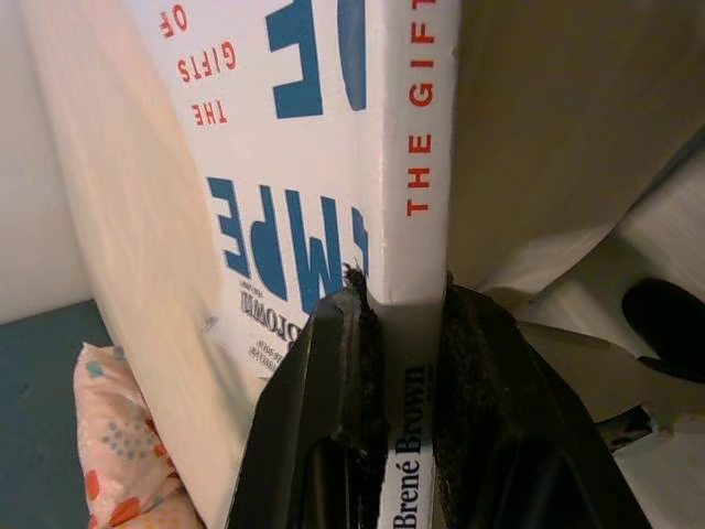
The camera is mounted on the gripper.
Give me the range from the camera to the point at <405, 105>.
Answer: 6.5 cm.
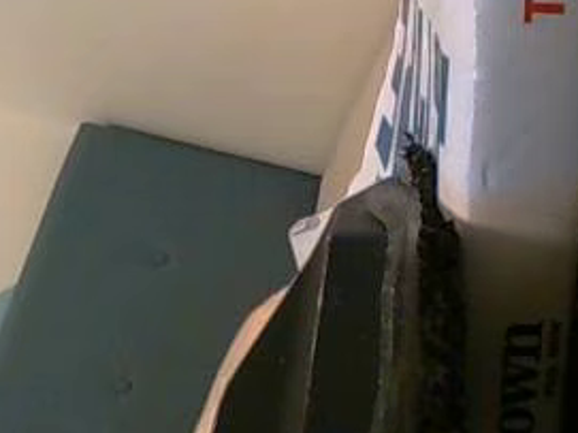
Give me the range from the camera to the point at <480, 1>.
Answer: 6.9 cm.
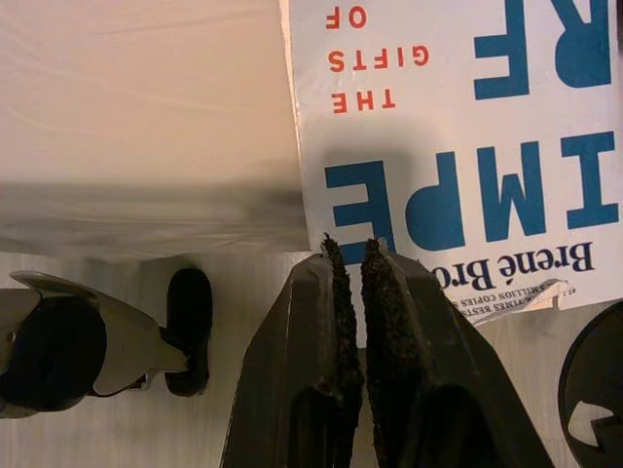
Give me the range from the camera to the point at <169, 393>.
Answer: 62.7 cm.
